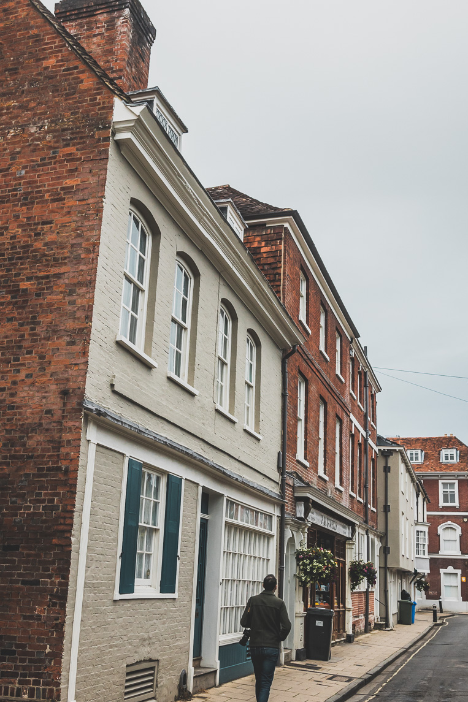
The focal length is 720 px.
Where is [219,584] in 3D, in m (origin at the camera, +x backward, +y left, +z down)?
(-11.46, 0.24, 3.77)

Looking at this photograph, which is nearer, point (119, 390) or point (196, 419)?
point (119, 390)

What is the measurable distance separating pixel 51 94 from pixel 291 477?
9.84 meters

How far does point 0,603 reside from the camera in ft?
24.0

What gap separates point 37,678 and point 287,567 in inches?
368

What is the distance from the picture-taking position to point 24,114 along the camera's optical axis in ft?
30.1

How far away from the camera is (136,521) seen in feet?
28.1

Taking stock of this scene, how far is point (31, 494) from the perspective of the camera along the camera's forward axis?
7583mm

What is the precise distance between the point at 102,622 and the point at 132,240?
467 centimetres

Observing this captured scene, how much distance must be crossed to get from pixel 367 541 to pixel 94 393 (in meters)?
21.2

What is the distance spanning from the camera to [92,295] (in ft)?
26.4

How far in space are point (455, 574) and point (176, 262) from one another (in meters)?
51.3

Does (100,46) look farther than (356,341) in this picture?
No

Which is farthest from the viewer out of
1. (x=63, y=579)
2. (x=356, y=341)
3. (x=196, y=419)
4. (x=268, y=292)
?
(x=356, y=341)

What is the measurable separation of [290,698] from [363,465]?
54.2 feet

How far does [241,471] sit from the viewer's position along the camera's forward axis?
1294 centimetres

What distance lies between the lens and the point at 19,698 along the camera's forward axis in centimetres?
693

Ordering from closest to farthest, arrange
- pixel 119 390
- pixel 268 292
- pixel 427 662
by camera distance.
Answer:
pixel 119 390 < pixel 268 292 < pixel 427 662

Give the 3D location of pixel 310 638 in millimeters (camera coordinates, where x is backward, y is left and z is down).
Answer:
(-15883, -1717, 6442)

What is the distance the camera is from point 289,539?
51.8ft

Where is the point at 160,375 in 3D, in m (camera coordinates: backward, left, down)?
(-9.61, 0.99, 0.33)

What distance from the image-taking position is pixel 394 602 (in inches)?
1378
